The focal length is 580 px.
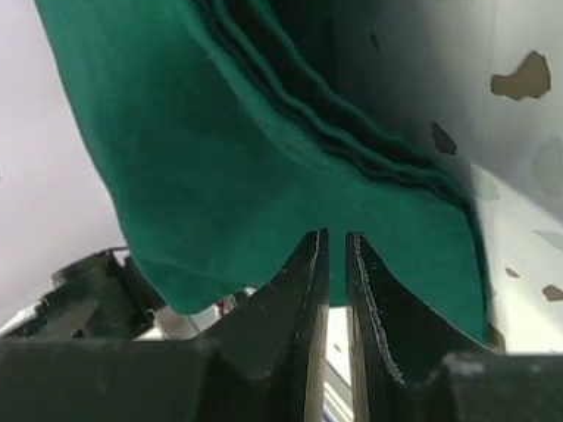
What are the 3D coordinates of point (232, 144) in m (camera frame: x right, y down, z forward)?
(-0.015, -0.021, 0.188)

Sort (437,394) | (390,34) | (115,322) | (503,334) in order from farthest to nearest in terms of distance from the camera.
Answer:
(115,322), (503,334), (390,34), (437,394)

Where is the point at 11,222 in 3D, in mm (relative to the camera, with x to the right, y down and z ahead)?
(-353, 14, 798)

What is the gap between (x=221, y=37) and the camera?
0.14 m

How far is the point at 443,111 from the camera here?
154 millimetres

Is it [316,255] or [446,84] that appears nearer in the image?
[316,255]

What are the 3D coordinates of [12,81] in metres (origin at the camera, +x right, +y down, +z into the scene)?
(-0.310, -0.151, 0.692)

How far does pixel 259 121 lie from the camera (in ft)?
0.49

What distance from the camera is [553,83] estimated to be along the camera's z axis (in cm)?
11.6

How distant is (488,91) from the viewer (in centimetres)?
13.5

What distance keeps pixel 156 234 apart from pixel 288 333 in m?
0.15

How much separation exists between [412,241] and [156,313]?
1.380ft

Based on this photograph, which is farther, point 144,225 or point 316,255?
point 144,225

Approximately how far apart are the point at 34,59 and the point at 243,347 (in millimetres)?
700

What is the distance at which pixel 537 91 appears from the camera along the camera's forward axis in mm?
122

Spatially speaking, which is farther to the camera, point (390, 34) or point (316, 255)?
point (390, 34)

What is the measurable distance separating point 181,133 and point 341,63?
57 mm

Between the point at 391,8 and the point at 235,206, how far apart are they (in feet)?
0.29

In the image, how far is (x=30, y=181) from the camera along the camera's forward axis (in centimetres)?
78.1

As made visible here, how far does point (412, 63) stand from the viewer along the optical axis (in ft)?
0.51

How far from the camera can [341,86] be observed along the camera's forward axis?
196 millimetres

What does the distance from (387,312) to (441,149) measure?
0.284 feet

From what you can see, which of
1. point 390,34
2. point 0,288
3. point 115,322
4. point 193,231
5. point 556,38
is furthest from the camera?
point 0,288
